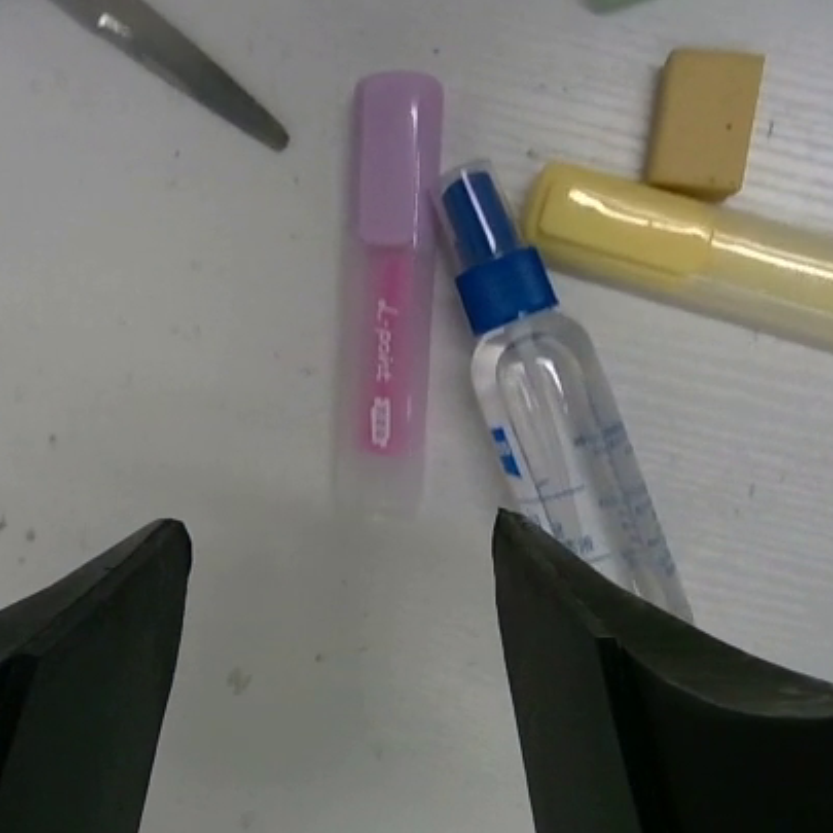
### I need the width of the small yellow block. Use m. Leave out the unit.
0.023

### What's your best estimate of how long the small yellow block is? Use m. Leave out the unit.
0.035

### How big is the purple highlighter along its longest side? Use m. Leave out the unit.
0.118

